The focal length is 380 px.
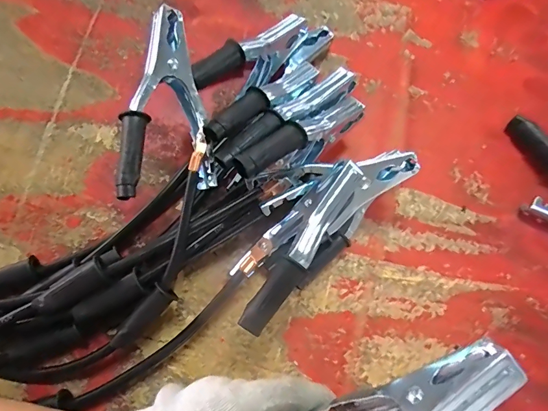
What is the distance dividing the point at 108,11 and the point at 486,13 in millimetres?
416

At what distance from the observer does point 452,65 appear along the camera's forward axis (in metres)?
0.43

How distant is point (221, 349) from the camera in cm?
31.8

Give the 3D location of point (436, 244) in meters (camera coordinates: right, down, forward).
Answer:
(0.148, 0.037, 0.370)

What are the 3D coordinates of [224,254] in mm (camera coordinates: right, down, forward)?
(-47, 46, 342)

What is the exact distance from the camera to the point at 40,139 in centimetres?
35.7

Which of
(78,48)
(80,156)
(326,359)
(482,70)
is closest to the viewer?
(326,359)

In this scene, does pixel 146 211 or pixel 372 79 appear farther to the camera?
pixel 372 79

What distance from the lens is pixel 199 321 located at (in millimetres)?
306

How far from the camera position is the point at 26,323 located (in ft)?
0.90

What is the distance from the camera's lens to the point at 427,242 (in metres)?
0.37

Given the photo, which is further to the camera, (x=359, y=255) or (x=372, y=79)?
(x=372, y=79)

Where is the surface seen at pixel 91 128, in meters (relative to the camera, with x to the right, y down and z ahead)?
(-0.186, -0.077, 0.367)

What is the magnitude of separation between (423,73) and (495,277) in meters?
0.22

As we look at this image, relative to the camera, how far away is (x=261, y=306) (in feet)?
0.87

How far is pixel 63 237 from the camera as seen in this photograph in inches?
12.98

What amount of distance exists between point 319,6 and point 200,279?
1.078ft

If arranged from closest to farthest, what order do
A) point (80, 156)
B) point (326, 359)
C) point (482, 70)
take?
point (326, 359)
point (80, 156)
point (482, 70)

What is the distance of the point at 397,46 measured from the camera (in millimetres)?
436

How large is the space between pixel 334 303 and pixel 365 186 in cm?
10.6

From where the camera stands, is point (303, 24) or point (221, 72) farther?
point (303, 24)

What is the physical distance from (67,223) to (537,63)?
51.2 centimetres

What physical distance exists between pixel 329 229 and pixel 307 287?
5.9 cm
